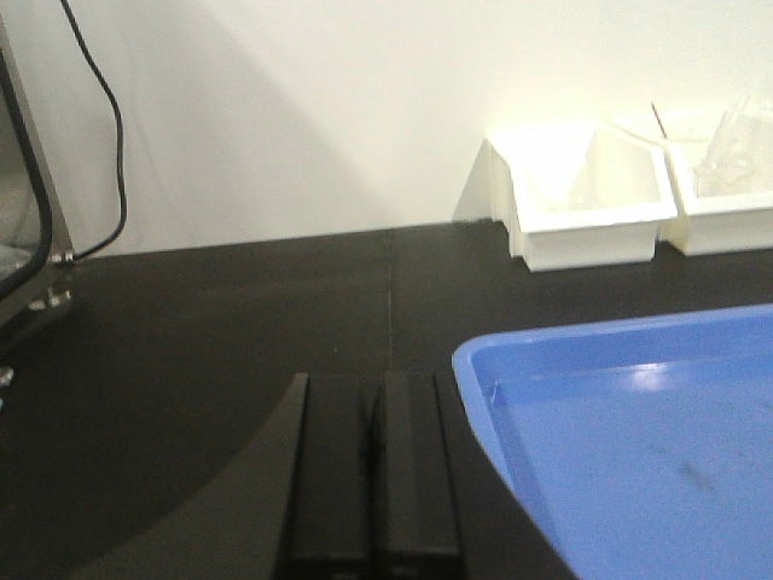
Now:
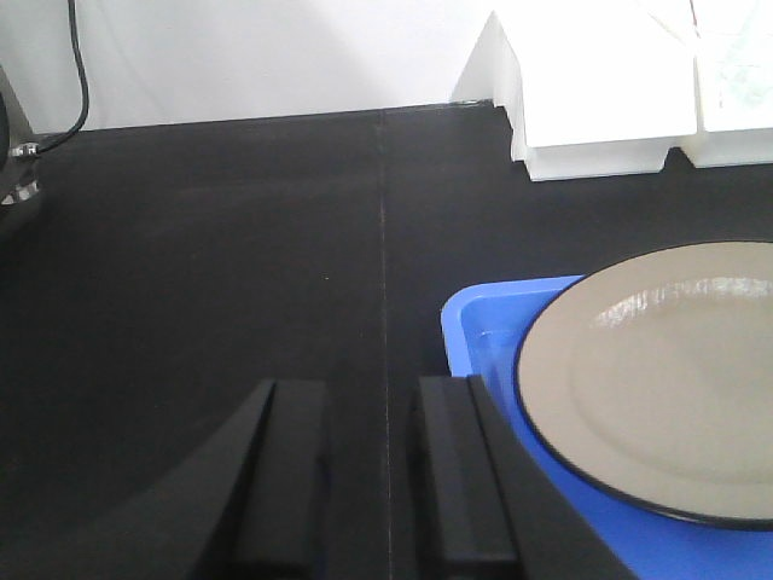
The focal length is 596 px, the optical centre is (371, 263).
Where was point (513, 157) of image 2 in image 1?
[512, 254]
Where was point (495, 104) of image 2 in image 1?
[494, 219]
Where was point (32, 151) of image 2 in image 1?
[69, 258]
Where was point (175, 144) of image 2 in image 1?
[199, 260]
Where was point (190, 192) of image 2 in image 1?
[209, 293]
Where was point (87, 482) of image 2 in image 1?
[84, 522]
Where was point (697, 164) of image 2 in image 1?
[687, 253]
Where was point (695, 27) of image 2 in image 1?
[665, 137]
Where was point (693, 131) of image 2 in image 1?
[674, 213]
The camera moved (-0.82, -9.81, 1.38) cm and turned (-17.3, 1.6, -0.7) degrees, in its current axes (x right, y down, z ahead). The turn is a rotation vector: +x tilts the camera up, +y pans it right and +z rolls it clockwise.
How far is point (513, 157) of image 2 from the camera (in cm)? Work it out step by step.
Same point in image 1: (512, 254)
Lens distortion: small
With the camera's turn undone = (512, 254) rotated by (17.3, -1.6, 0.7) degrees = (502, 70)
Parallax in y = 70 - 157 = -87 px
Pixels from centre = 70 - 263 = -193 px
Depth = (focal length * move down - pixels from centre * move ahead) / parallax = (596 * (-9.81) - (-193) * 1.38) / (-87) = (-5846.76 - (-266.34)) / (-87) = -5580.42 / (-87) = 64.1 cm
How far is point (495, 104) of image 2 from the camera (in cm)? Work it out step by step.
Same point in image 1: (494, 219)
Lens distortion: small
With the camera's turn undone = (494, 219) rotated by (17.3, -1.6, 0.7) degrees = (486, 30)
Parallax in y = 30 - 104 = -74 px
Pixels from centre = 30 - 263 = -233 px
Depth = (focal length * move down - pixels from centre * move ahead) / parallax = (596 * (-9.81) - (-233) * 1.38) / (-74) = (-5846.76 - (-321.54)) / (-74) = -5525.22 / (-74) = 74.7 cm
